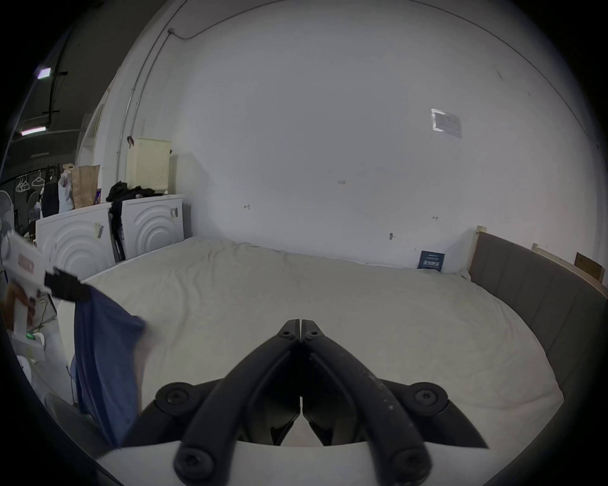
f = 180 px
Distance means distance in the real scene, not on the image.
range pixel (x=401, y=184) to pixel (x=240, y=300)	102.7cm
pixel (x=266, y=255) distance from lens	102.2cm
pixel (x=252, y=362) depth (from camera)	6.3cm
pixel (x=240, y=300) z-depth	56.5cm
